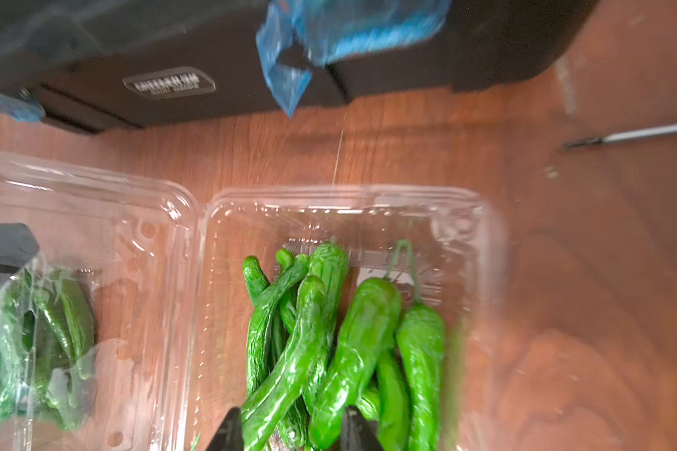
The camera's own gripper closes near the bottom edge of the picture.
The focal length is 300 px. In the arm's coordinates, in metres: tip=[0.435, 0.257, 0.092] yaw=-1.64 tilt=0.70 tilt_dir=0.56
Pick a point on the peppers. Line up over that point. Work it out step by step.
Peppers: at (344, 339)
Going straight down, the gripper lands at: (342, 388)
Offset right in the picture ≈ 0.001 m
Offset up in the picture ≈ 0.020 m
Picture right, in the arm's axes = (cos(yaw), sin(yaw)) = (cos(-1.64), sin(-1.64)) = (-0.069, -0.998)
Picture up, in the arm's axes = (-sin(yaw), cos(yaw)) = (0.998, -0.069)
Move = offset right × picture right + offset up × picture up = 0.001 × (-0.069, -0.998) + 0.020 × (0.998, -0.069) = (0.020, -0.002) m
New position = tip + move = (0.435, 0.257) + (0.020, -0.002) = (0.455, 0.255) m
Length of the move = √(0.020² + (-0.002)²) = 0.02010 m
Lined up before moving (within 0.02 m)? 0.02010 ≥ 0.02, so no
